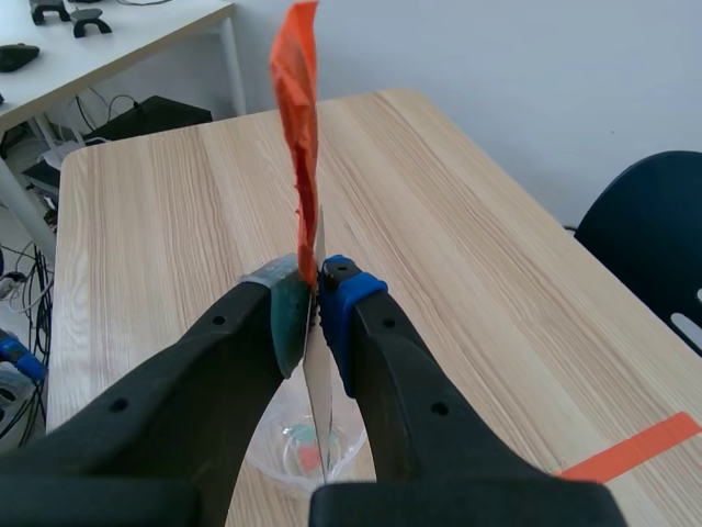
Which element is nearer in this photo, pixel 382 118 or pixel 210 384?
pixel 210 384

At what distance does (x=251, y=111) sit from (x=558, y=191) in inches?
36.08

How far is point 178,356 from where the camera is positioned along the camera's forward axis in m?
0.075

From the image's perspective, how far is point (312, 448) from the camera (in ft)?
1.214

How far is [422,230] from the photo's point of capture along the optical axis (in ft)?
1.836

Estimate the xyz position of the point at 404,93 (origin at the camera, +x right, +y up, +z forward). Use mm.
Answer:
(86, 311, 796)

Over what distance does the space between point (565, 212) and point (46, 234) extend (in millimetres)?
1174

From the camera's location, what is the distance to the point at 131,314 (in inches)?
18.24

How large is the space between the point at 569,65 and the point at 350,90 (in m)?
0.545

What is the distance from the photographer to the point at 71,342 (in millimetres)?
439

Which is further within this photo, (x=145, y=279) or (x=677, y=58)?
(x=677, y=58)

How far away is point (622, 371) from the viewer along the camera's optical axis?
426 mm

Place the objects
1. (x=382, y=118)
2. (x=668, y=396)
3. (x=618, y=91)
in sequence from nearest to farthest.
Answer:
(x=668, y=396), (x=382, y=118), (x=618, y=91)

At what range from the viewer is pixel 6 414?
1047mm

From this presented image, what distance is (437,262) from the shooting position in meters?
0.521

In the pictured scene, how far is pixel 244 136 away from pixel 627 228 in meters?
0.588

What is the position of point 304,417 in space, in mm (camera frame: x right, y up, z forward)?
(-49, -142, 390)

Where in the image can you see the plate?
[319,384]
